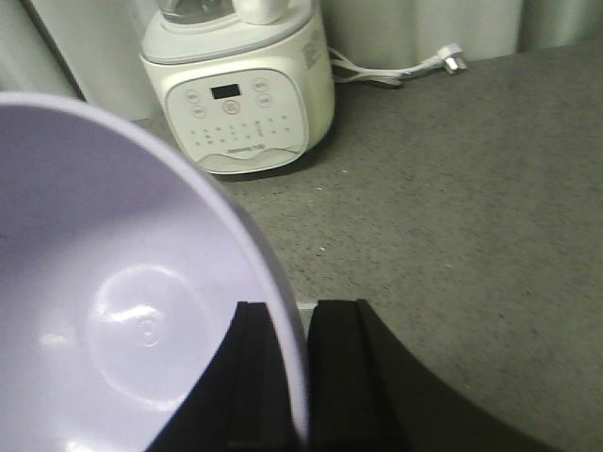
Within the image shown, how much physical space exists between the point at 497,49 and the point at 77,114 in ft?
2.143

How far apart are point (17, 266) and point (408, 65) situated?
61.1 cm

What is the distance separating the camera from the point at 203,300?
15.2cm

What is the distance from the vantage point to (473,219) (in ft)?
1.548

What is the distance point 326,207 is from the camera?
1.726 feet

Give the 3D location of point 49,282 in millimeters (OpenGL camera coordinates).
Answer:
(-85, -24, -159)

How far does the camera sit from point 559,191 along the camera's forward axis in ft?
1.558

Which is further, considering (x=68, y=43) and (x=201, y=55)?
(x=68, y=43)

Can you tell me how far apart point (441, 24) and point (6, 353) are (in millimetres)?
630

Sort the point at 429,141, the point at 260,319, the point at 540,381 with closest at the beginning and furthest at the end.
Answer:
1. the point at 260,319
2. the point at 540,381
3. the point at 429,141

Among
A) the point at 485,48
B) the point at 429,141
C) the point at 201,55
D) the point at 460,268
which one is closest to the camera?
the point at 460,268

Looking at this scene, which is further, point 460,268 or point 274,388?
point 460,268

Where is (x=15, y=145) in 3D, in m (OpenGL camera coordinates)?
(-0.076, 0.017, -0.126)

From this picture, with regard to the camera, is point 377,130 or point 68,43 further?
point 68,43

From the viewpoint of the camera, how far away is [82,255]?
15.8cm

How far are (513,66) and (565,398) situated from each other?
0.446m

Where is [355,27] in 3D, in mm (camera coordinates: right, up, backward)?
(71, 249, -638)

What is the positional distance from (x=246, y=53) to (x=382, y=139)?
0.679ft

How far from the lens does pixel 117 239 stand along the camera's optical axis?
0.156m

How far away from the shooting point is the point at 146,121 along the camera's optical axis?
2.424 ft

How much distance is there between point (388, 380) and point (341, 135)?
1.783ft

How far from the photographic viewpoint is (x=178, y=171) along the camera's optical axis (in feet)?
0.316

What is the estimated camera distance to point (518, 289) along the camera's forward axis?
1.349 ft
